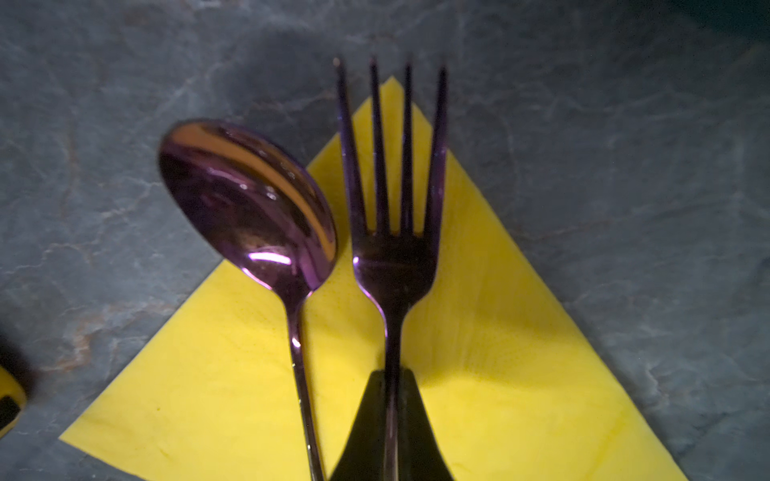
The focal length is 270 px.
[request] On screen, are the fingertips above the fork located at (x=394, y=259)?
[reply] no
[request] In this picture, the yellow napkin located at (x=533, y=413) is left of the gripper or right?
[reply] right
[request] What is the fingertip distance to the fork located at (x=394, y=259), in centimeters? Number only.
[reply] 4.9
